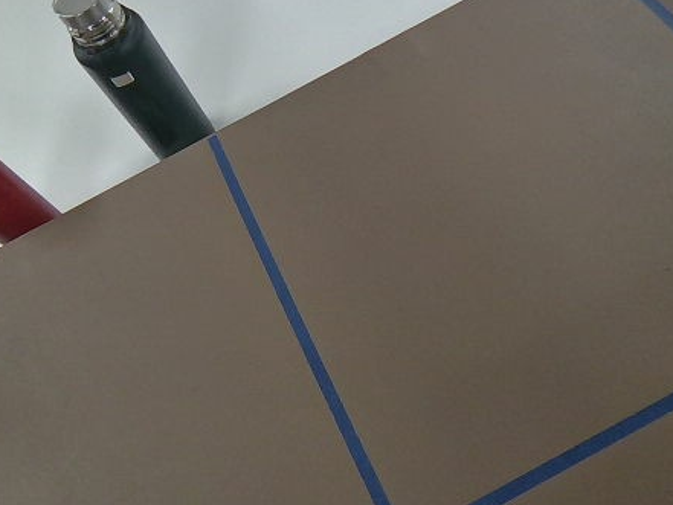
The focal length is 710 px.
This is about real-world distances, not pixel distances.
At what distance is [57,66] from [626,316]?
765 millimetres

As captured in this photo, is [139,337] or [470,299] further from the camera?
[139,337]

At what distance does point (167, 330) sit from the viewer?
1.922ft

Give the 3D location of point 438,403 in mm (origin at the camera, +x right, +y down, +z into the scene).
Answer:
(73, 108, 508)

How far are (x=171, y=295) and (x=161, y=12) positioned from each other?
48.5 centimetres

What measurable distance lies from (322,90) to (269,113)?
0.178 feet

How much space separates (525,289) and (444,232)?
7.9 cm

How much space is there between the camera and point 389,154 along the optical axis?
611mm

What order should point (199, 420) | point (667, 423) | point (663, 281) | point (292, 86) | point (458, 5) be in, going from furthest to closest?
point (292, 86), point (458, 5), point (199, 420), point (663, 281), point (667, 423)

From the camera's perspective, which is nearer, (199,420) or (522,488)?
(522,488)

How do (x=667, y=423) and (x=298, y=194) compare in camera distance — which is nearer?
(x=667, y=423)

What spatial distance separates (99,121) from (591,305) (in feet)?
2.034

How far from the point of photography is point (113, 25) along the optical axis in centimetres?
64.0

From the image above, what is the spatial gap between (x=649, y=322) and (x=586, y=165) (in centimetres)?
13.7

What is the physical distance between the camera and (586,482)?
463 millimetres

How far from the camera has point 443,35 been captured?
65.4 centimetres

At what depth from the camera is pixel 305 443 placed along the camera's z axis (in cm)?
51.8

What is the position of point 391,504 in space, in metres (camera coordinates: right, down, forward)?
(0.038, 0.172, 0.486)

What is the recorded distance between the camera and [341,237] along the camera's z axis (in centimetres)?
58.6

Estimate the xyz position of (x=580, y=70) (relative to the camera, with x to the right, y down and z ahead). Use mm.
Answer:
(209, -155, 602)

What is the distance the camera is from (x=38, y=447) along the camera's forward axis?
56.7cm

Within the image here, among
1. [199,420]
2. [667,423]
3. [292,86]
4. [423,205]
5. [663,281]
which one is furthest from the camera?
[292,86]

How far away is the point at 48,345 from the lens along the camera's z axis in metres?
0.606
